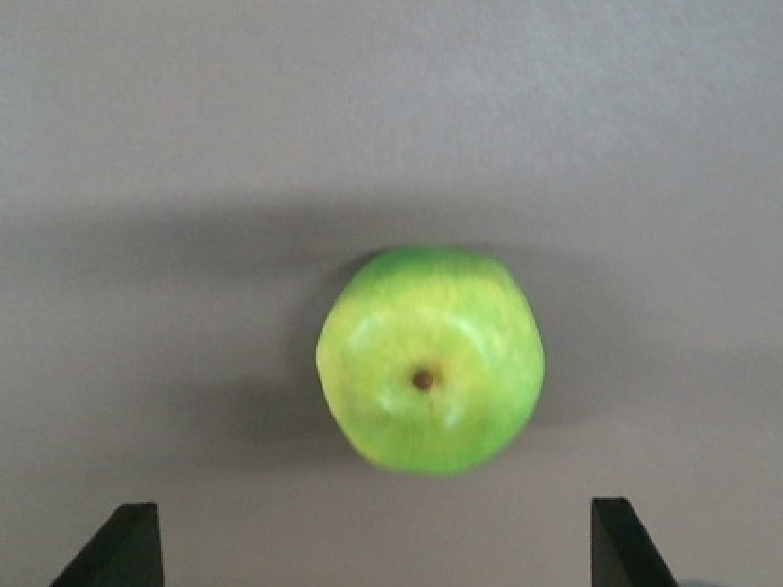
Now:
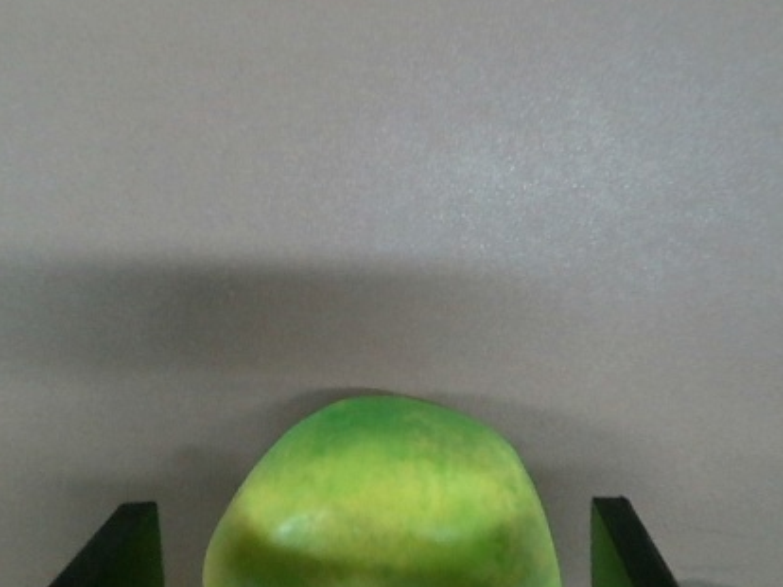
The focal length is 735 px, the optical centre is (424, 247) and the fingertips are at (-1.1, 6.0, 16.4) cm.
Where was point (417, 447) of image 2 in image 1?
[439, 267]
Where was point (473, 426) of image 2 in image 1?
[477, 255]
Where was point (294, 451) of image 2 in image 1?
[363, 279]
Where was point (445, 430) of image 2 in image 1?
[457, 257]
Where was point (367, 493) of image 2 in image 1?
[411, 295]
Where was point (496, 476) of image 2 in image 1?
[491, 279]
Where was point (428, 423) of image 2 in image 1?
[446, 255]
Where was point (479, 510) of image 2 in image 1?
[481, 299]
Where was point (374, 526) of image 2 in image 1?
[418, 313]
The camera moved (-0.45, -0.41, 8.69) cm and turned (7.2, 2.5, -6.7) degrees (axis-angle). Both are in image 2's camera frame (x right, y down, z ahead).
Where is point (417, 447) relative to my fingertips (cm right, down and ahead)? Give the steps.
Match in image 1: (439, 267)
Lens distortion: small
Corrected for the turn = (439, 267) rotated by (-7.2, -2.5, 6.7) degrees = (399, 360)
Disparity in y = 360 - 447 = -87 px
Pixels from centre = 360 - 247 = 113 px
Depth = (focal length * move down - pixels from centre * move ahead) / disparity = (735 * (-0.41) - 113 * 8.69) / (-87) = (-301.35 - 981.97) / (-87) = -1283.32 / (-87) = 14.8 cm
Right of the camera = (x - centre x) * depth / focal length = (417 - 424) * 14.8 / 735 = -0.1 cm
Down from the camera = (y - centre y) * depth / focal length = (447 - 247) * 14.8 / 735 = 4.0 cm
From the fingertips = (right, down, depth) - fingertips = (-0.1, 4.0, 14.8) - (-1.1, 6.0, 16.4) = (1.0, -2.0, -1.6) cm
If I closed now, would that point be between the fingertips? no
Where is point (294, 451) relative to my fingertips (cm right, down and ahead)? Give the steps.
Match in image 1: (363, 279)
Lens distortion: small
Corrected for the turn = (363, 279) rotated by (-7.2, -2.5, 6.7) degrees = (321, 363)
Disparity in y = 363 - 451 = -88 px
Pixels from centre = 363 - 247 = 116 px
Depth = (focal length * move down - pixels from centre * move ahead) / disparity = (735 * (-0.41) - 116 * 8.69) / (-88) = (-301.35 - 1008.04) / (-88) = -1309.39 / (-88) = 14.9 cm
Right of the camera = (x - centre x) * depth / focal length = (294 - 424) * 14.9 / 735 = -2.6 cm
Down from the camera = (y - centre y) * depth / focal length = (451 - 247) * 14.9 / 735 = 4.1 cm
From the fingertips = (right, down, depth) - fingertips = (-2.6, 4.1, 14.9) - (-1.1, 6.0, 16.4) = (-1.5, -1.9, -1.5) cm
If I closed now, would that point be between the fingertips? no
